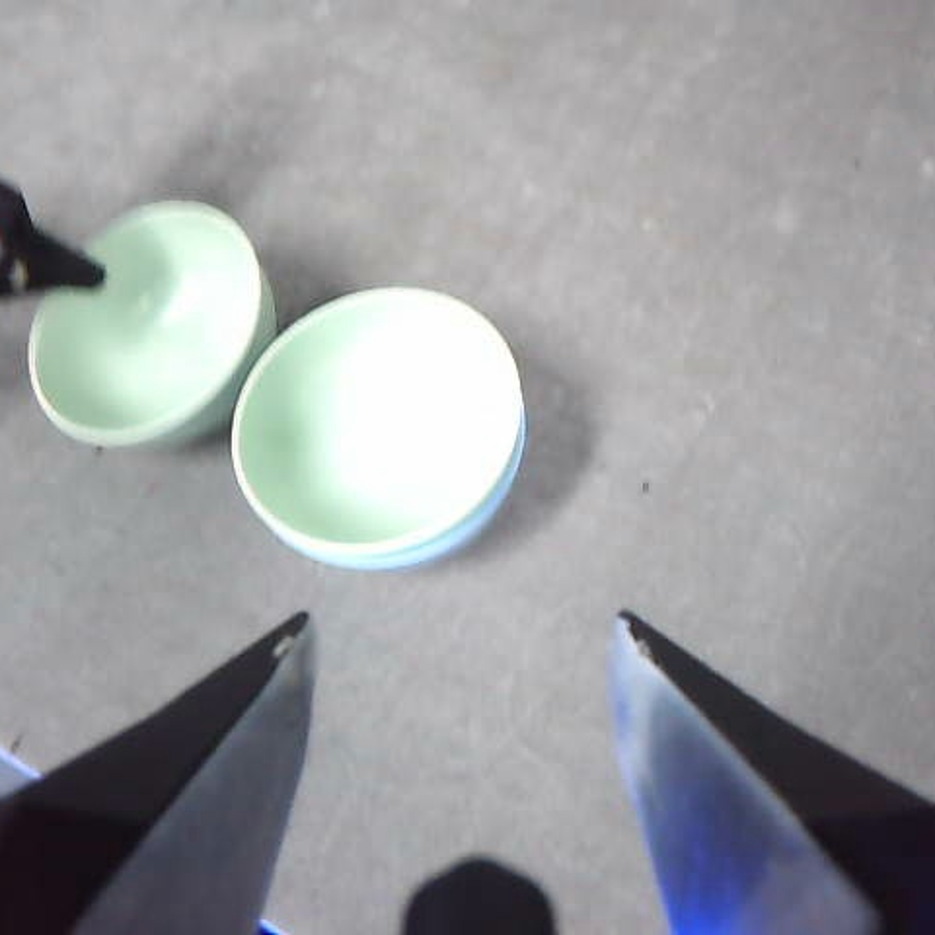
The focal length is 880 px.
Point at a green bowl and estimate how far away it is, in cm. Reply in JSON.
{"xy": [141, 359], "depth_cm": 49.8}
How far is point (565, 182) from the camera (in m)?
0.529
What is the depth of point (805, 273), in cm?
47.6
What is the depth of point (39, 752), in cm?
42.6
